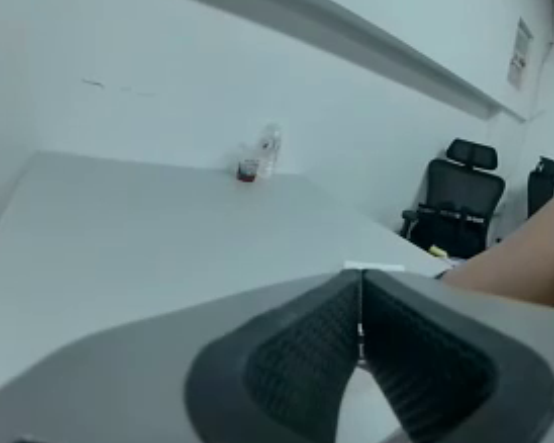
**What's the camera's distance to pixel x=322, y=59, in cm? Answer in JSON.**
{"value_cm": 111.5}

**depth of pixel x=124, y=205
Report lengths in cm. Answer in JSON.**
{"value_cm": 74.6}

**Pixel x=178, y=233 further away than pixel x=104, y=138? Answer in JSON.**
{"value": false}

